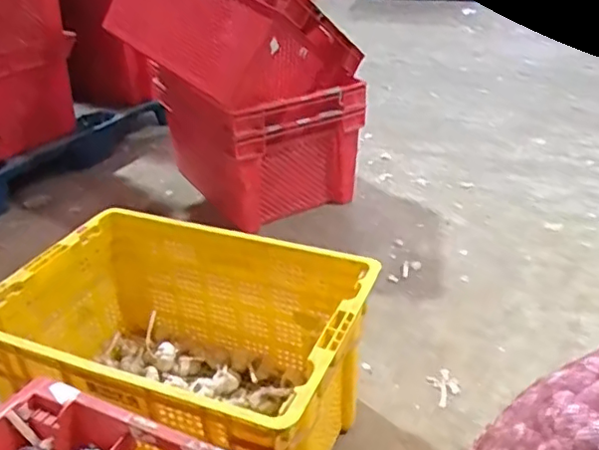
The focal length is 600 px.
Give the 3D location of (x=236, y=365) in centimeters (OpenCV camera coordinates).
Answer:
(-12.8, 28.6, 122.8)

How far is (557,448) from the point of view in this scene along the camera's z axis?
2.297 ft

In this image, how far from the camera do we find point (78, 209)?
1.941m

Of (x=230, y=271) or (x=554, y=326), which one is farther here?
(x=554, y=326)

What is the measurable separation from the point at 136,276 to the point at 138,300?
6.0cm

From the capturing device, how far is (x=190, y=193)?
6.852ft

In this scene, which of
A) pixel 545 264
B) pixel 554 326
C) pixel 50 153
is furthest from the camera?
pixel 50 153

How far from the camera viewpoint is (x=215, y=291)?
125.1 cm

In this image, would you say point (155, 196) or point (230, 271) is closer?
point (230, 271)

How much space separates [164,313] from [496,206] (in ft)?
3.607

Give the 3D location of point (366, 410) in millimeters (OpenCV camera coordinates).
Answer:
(132, 364, 1186)

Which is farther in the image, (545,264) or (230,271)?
(545,264)

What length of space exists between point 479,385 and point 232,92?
97.2 cm

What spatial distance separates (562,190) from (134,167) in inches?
57.89

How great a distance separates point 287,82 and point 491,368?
909 millimetres

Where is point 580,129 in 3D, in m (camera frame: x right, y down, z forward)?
(1.126, -0.381, 2.422)

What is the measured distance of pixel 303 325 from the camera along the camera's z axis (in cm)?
121.6

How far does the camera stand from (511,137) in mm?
2372

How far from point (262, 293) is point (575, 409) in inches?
25.92

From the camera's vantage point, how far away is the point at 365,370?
4.164 ft

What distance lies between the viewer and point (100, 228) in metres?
1.202

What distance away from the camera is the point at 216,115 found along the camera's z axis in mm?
1762

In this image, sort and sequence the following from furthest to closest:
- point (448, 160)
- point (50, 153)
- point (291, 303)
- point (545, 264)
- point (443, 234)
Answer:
point (448, 160) → point (50, 153) → point (443, 234) → point (545, 264) → point (291, 303)
